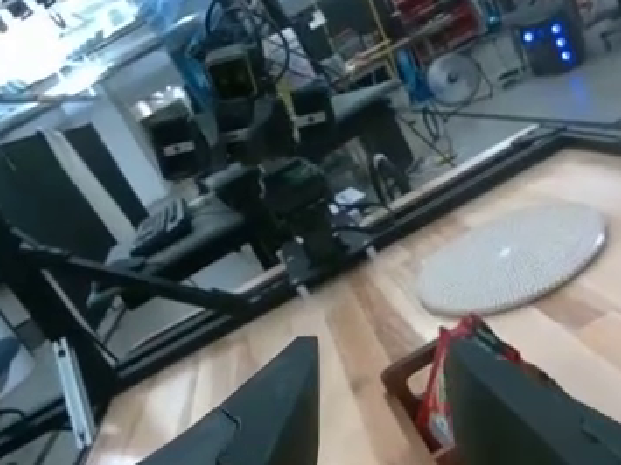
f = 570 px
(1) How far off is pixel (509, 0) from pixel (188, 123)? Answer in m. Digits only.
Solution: 4.8
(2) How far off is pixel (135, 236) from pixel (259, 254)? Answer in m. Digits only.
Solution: 0.5
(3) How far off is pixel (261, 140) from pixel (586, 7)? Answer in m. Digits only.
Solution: 4.9
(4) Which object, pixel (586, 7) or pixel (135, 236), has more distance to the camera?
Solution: pixel (586, 7)
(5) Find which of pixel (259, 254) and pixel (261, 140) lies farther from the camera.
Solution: pixel (259, 254)
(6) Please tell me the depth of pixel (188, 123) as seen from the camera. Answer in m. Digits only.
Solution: 0.6
